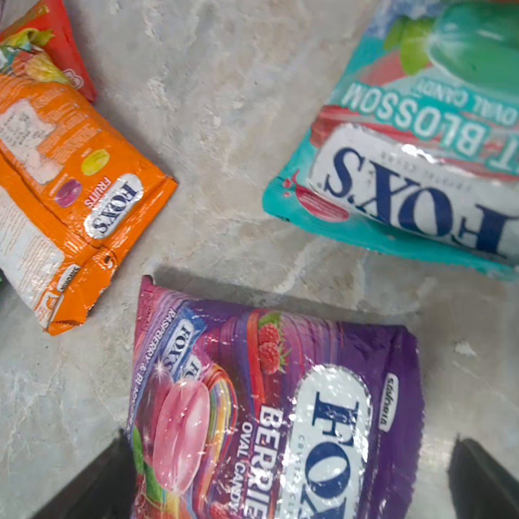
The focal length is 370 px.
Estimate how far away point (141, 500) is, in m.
0.19
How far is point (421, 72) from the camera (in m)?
0.14
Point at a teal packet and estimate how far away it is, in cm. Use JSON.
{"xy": [497, 100], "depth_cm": 12.1}
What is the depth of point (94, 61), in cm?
25.3
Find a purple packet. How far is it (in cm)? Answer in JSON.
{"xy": [276, 419], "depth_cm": 16.4}
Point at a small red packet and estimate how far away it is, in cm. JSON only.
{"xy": [48, 16], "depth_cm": 25.1}
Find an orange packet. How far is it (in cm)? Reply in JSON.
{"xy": [66, 193], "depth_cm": 21.7}
